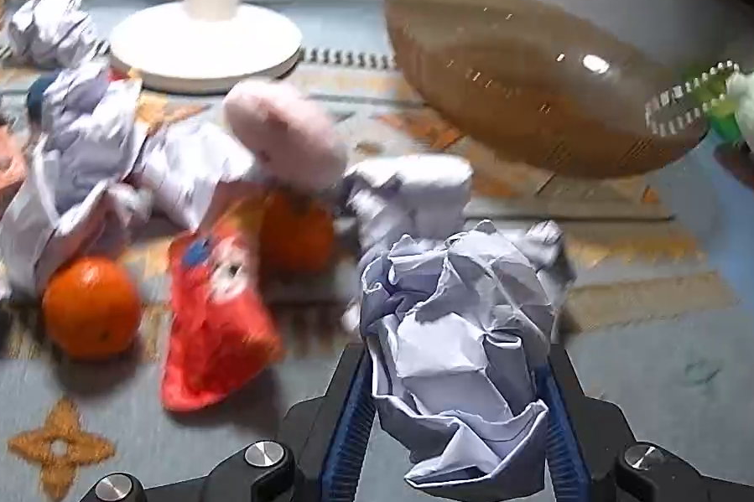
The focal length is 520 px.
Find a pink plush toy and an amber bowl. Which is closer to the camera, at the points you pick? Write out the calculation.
Pink plush toy: at (287, 128), depth: about 17.5 cm
Amber bowl: at (538, 102), depth: about 27.2 cm
Comparison: 17.5 < 27.2
Answer: pink plush toy
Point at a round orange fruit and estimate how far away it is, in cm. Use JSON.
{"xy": [91, 302], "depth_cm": 14.7}
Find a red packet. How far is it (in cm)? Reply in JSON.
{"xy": [221, 340], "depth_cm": 16.1}
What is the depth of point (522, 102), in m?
0.27
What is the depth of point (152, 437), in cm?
15.1
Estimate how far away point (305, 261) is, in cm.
21.9
